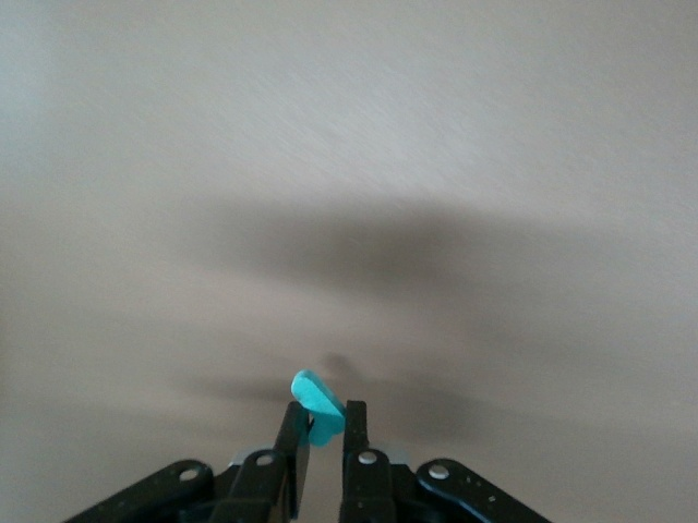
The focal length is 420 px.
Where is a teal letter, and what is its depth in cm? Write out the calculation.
Pixel: (317, 406)
Endpoints: (306, 370), (331, 438)
Span in pixels = √((331 − 306)² + (438 − 370)²) = 72 px
Actual span ≈ 2.6 cm
Depth = focal length × actual span / span in pixels = 420 × 2.6 / 72 = 15.2 cm
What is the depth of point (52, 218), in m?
0.187
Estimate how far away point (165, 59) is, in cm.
17.1
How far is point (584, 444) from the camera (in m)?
0.186
